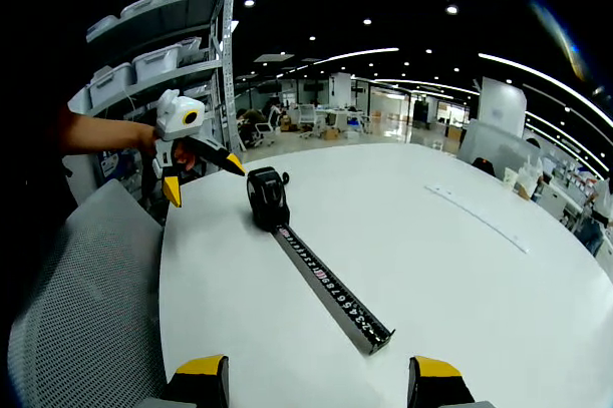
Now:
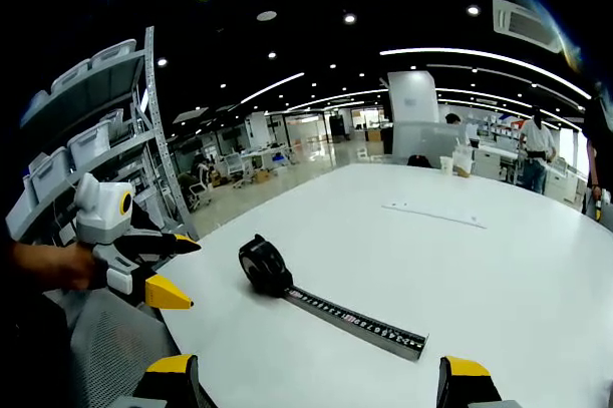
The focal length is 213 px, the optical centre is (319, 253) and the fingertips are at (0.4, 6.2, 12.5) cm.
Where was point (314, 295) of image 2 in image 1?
[301, 239]
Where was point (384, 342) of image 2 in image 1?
[342, 316]
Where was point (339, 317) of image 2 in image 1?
[311, 269]
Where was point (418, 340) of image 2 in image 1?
[380, 332]
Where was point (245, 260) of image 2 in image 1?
[249, 184]
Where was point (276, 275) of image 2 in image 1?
[271, 206]
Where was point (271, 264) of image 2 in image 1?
[268, 192]
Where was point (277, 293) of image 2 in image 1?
[268, 226]
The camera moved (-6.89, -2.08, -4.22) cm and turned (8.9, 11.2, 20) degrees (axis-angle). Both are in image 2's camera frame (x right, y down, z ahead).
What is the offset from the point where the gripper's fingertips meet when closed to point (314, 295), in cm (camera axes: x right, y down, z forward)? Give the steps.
In image 1: (301, 239)
Lens distortion: small
Without the rotation = (301, 239) rotated by (-8.9, -11.2, -20) degrees = (260, 286)
Disparity in x = 260 - 314 = -54 px
Pixels from centre = 260 - 319 = -59 px
Depth = (focal length * move right - pixels from centre * move ahead) / disparity = (213 * (-6.89) - (-59) * (-4.22)) / (-54) = (-1467.57 - 248.98) / (-54) = -1716.55 / (-54) = 31.8 cm
Right of the camera = (x - centre x) * depth / focal length = (314 - 319) * 31.8 / 213 = -0.7 cm
Down from the camera = (y - centre y) * depth / focal length = (295 - 253) * 31.8 / 213 = 6.3 cm
Offset = (right, down, depth) - fingertips = (-0.7, 6.3, 31.8) - (0.4, 6.2, 12.5) = (-1.1, 0.1, 19.3) cm
Would the fingertips close on that exact spot? no
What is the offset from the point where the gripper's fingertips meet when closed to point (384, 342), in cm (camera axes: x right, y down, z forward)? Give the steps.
In image 1: (342, 316)
Lens distortion: too large to triangulate
Depth by eye: about 22.5 cm
Right of the camera: about 7.7 cm
Down from the camera: about 10.4 cm
Offset = (right, down, depth) - fingertips = (7.7, 10.4, 22.5) - (0.4, 6.2, 12.5) = (7.3, 4.2, 10.0) cm
Would the fingertips close on that exact spot? no
